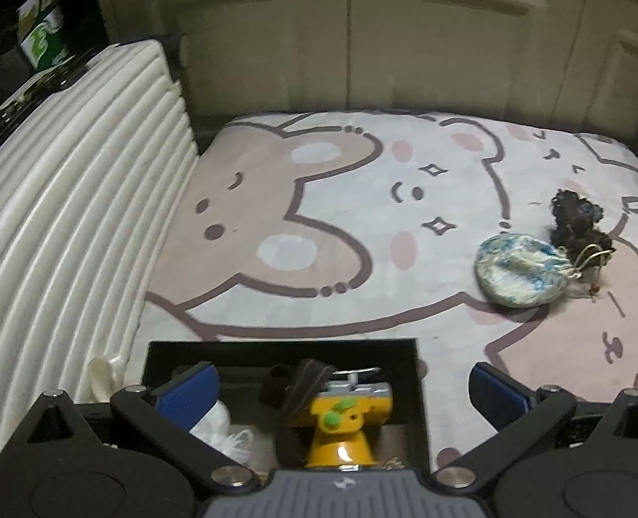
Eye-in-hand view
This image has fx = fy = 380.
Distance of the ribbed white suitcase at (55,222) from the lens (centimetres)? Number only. 24
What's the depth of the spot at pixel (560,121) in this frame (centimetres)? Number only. 53
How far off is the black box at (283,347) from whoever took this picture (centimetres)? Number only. 26
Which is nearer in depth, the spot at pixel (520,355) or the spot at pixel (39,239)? spot at pixel (39,239)
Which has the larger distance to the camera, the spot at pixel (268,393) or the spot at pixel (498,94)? spot at pixel (498,94)
